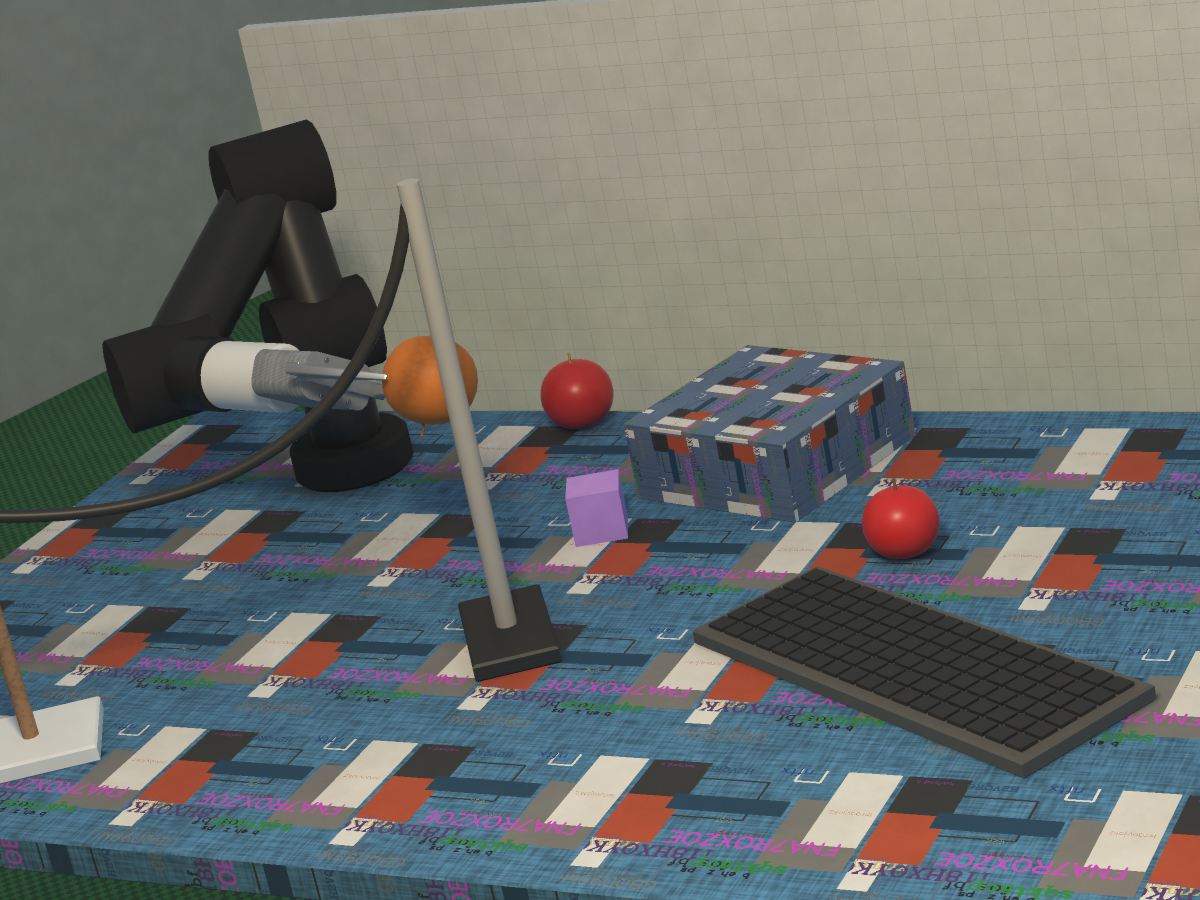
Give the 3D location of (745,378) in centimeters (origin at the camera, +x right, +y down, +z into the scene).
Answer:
(12.9, -6.3, 240.6)

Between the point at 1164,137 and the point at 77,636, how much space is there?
3.543ft

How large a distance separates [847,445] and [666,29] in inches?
21.94

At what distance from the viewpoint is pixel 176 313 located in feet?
7.957

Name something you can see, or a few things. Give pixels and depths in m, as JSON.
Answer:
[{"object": "keyboard", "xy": [926, 669], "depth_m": 1.958}, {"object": "block", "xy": [596, 508], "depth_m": 2.303}]

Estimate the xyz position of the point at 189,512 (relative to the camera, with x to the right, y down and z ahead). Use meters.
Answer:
(-0.387, 0.059, 2.560)

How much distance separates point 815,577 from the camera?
2.134m

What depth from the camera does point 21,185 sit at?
5143 millimetres

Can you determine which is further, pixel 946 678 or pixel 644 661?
pixel 644 661

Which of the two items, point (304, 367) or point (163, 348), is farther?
point (163, 348)

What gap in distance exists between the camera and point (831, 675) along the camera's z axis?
1.982 m

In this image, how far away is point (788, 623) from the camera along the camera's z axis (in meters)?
2.073

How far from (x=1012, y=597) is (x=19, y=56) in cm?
344.7

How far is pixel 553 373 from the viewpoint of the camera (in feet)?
8.359

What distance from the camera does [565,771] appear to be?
195.5 centimetres

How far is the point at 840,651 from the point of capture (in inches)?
79.10

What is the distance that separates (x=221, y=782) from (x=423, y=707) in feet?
0.543

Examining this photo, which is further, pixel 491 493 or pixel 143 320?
pixel 143 320
